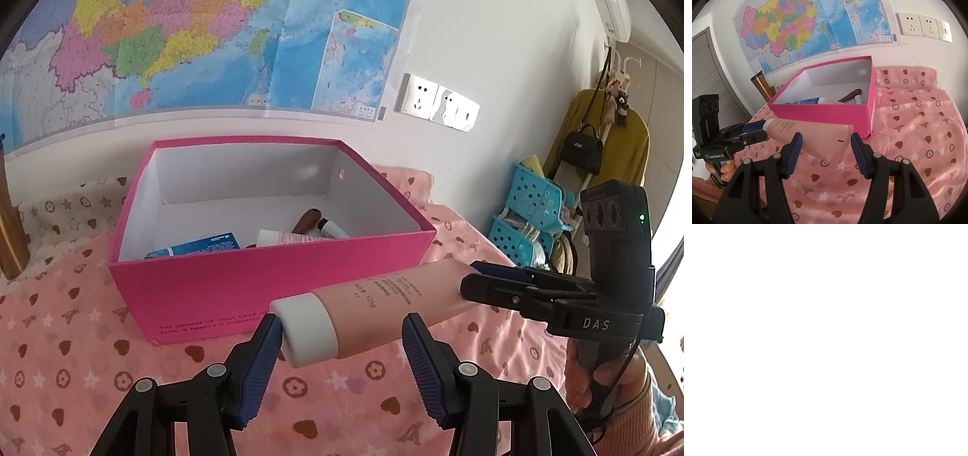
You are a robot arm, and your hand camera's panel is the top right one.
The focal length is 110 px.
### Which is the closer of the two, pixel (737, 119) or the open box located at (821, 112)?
The open box located at (821, 112)

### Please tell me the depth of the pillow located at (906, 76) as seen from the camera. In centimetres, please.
Around 28.9 centimetres

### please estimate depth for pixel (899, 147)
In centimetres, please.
Around 17.0 centimetres

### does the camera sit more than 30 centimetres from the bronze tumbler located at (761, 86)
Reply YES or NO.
YES

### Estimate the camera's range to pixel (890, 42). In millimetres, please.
Around 266 millimetres

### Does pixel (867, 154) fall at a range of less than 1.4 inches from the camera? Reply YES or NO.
NO

